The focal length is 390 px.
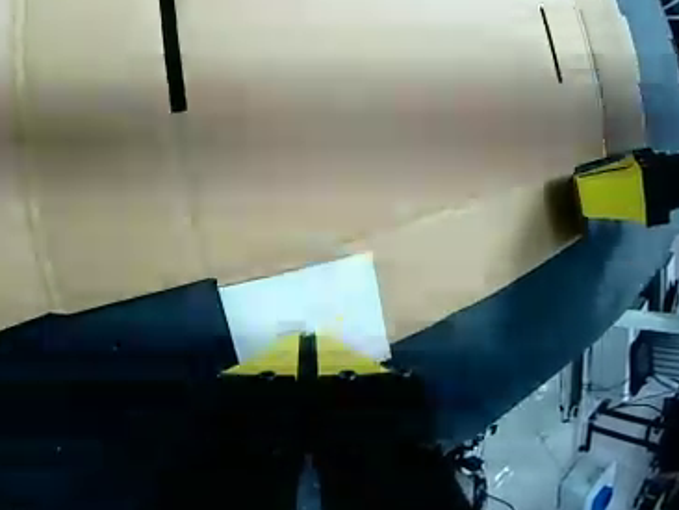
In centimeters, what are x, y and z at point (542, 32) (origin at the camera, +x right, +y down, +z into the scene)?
(11.4, -11.5, 16.7)

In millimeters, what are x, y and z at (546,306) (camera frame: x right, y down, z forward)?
(102, 29, 174)

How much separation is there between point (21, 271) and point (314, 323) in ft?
0.280

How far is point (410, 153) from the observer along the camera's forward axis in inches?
5.05

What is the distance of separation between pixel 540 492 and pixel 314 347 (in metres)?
2.268

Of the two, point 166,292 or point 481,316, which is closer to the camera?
point 166,292

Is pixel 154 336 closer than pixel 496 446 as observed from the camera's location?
Yes

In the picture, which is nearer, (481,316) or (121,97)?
(121,97)

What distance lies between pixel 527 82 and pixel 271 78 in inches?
4.97

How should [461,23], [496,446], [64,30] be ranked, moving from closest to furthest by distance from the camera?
1. [64,30]
2. [461,23]
3. [496,446]

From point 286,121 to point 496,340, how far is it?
4.82 inches

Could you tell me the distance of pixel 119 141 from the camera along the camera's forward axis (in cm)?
8.8

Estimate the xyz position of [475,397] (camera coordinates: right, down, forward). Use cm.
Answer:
(5.9, 6.3, 15.5)

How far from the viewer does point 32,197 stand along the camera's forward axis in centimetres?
7.8

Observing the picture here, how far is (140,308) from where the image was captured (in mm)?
94

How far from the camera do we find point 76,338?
0.086m

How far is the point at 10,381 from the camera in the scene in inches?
3.02

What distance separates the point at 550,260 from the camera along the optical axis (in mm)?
171

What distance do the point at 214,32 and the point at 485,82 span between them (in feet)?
0.360

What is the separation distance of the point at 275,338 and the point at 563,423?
2.066 metres

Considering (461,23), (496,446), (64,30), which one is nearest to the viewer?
(64,30)

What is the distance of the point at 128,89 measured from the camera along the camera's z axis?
0.285ft

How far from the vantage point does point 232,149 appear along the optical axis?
4.01 inches
